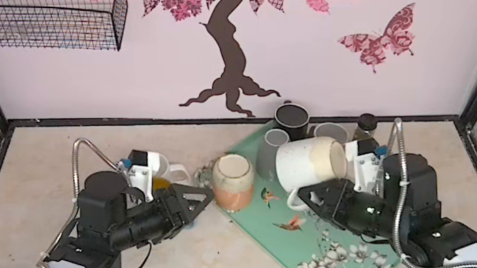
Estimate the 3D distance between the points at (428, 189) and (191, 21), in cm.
64.8
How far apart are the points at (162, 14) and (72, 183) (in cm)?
54.4
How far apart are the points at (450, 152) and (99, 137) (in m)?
0.847
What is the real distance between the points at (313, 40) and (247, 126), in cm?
25.6
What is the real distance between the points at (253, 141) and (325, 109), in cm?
23.4
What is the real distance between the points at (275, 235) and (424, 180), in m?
0.432
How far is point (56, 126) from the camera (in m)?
1.229
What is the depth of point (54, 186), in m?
1.107
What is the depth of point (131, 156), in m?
0.790
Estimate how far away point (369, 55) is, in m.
1.166
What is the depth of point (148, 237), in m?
0.741
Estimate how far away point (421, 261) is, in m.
0.612
